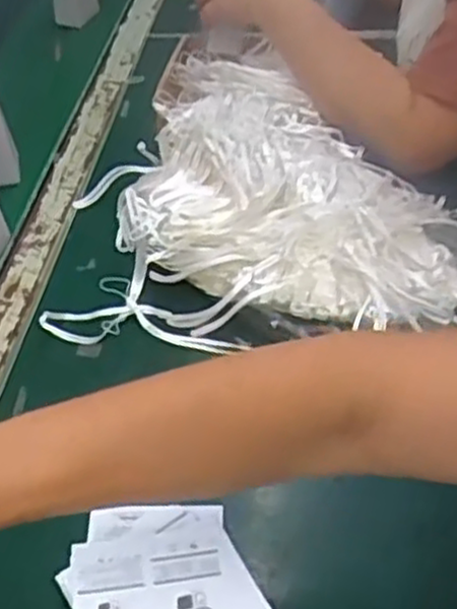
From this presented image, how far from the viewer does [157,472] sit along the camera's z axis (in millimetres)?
386

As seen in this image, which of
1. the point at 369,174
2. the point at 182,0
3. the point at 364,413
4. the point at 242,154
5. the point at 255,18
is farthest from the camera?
the point at 182,0

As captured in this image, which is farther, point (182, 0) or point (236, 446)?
point (182, 0)

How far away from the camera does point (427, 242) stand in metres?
0.686

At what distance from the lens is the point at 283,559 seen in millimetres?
510

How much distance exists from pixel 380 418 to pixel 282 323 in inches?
10.24

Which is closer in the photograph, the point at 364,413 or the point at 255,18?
the point at 364,413

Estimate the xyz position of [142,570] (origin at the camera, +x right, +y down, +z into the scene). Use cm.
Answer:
(-5.1, 16.0, 45.9)

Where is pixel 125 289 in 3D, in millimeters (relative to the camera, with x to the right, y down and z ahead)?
(-90, -13, 677)

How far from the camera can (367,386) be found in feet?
1.223

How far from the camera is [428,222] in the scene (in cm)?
68.7

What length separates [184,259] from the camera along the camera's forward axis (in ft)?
2.179

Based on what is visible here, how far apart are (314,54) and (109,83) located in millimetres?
288

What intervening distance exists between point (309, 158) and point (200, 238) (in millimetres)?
119

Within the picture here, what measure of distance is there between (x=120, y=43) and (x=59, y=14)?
104mm

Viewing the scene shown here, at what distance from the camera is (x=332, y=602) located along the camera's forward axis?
1.637ft

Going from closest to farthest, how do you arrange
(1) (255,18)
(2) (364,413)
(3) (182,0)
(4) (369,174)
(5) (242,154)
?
(2) (364,413) < (5) (242,154) < (4) (369,174) < (1) (255,18) < (3) (182,0)

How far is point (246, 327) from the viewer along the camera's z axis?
2.097 ft

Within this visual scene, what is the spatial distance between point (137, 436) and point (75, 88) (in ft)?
2.781

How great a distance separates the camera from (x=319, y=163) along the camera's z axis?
0.681 meters

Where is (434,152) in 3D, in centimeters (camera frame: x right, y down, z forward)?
(21.1, -15.6, 81.2)

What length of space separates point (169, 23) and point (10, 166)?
0.441 m

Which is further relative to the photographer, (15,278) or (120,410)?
(15,278)
